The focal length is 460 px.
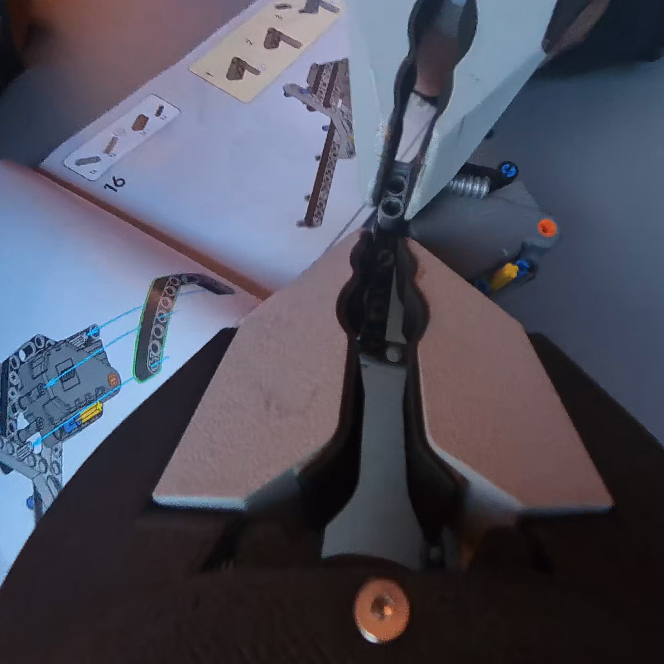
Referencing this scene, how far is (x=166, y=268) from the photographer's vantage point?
175 mm

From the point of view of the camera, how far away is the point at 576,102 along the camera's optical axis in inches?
9.85

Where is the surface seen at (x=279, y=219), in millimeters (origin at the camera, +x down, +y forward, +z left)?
(-53, 210, 22)

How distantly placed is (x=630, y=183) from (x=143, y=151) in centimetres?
25.3

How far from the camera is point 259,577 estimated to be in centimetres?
5.7

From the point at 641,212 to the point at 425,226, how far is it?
16.5 cm

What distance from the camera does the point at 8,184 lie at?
186 mm

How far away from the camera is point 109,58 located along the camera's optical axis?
23.2cm

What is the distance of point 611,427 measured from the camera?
0.072 m

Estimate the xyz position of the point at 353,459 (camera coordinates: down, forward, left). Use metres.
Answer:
(0.021, 0.082, -0.005)

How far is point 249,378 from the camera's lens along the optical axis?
0.288ft

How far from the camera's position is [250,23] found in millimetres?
247

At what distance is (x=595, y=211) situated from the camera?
0.226 metres

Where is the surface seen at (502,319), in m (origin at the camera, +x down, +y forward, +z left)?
(-0.003, 0.095, -0.037)

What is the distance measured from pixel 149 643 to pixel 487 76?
144 mm
